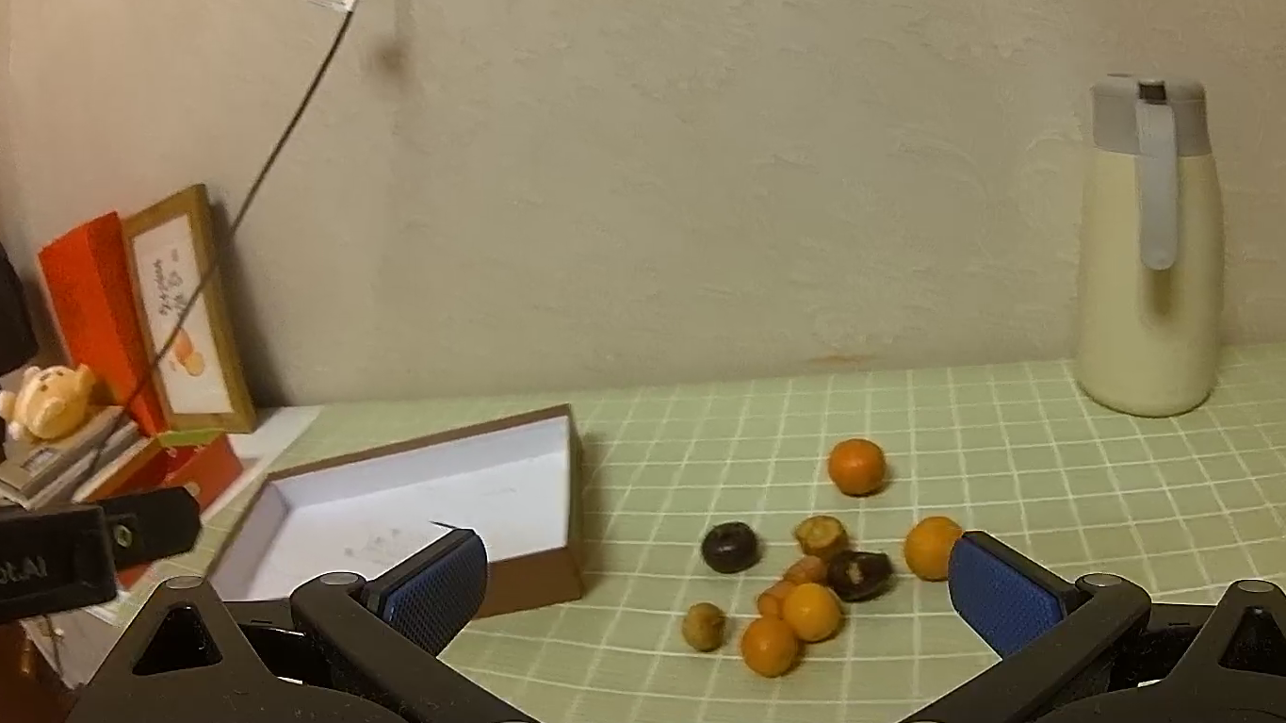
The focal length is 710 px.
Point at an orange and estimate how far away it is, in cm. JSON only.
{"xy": [859, 470], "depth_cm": 49.0}
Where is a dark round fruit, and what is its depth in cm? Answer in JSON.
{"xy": [728, 547], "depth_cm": 45.2}
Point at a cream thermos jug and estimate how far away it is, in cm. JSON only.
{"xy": [1152, 206], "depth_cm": 40.7}
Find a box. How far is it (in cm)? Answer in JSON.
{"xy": [503, 479], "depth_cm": 60.7}
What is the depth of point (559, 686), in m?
0.381
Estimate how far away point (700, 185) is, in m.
0.650
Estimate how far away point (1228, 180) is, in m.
0.531
